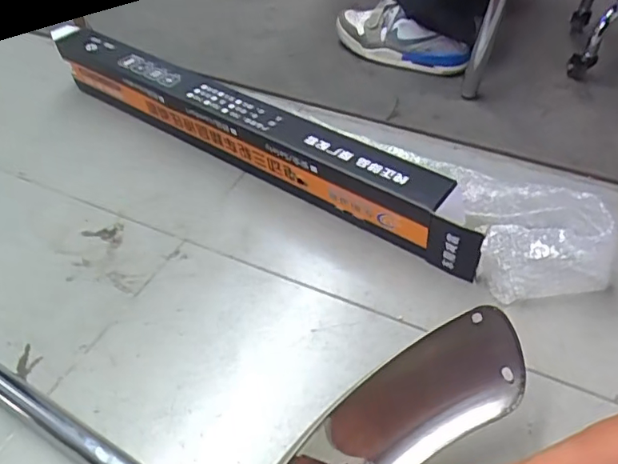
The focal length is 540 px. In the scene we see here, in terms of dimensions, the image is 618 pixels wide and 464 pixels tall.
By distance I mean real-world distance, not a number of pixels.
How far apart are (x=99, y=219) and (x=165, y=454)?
396 millimetres

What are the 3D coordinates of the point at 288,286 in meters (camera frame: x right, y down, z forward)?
(-0.027, 0.072, 0.705)

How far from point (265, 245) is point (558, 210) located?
0.389 metres

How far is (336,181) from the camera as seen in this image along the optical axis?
28.62 inches

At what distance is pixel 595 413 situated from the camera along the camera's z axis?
0.573m

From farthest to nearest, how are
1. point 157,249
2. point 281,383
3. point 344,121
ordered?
point 344,121 → point 157,249 → point 281,383

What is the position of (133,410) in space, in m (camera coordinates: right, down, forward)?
(-0.191, 0.193, 0.586)

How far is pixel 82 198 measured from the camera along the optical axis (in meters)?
0.834

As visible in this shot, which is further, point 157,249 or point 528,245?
point 157,249

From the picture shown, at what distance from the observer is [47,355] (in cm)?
64.4

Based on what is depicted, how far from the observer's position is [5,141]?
1.056 m

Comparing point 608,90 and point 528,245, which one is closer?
point 528,245

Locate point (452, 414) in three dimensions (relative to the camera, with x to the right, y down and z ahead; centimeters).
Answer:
(13.3, 16.9, 50.0)

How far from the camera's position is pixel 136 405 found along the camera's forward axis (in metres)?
0.589

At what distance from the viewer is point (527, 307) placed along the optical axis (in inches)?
26.09

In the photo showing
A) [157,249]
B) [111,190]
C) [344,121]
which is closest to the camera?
[157,249]

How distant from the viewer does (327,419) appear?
16.77 inches

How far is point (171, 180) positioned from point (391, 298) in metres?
0.402

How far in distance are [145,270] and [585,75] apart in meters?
0.890

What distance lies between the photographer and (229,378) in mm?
604

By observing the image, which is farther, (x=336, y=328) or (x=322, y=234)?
(x=322, y=234)

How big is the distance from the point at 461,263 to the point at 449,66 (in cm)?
59.9

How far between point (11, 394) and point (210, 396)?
0.699 feet
